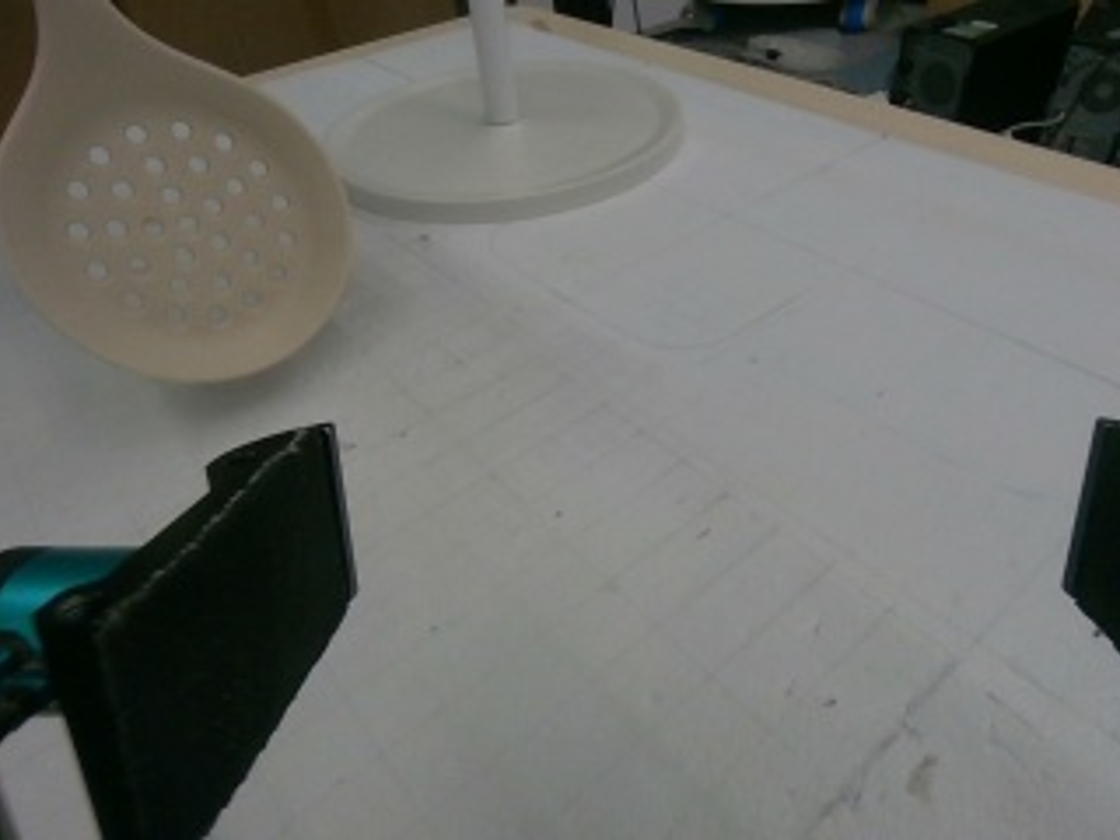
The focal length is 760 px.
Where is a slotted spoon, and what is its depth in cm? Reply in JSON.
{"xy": [169, 211], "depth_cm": 25.4}
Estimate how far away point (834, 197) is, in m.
0.375
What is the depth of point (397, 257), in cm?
35.6
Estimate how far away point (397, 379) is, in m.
0.287
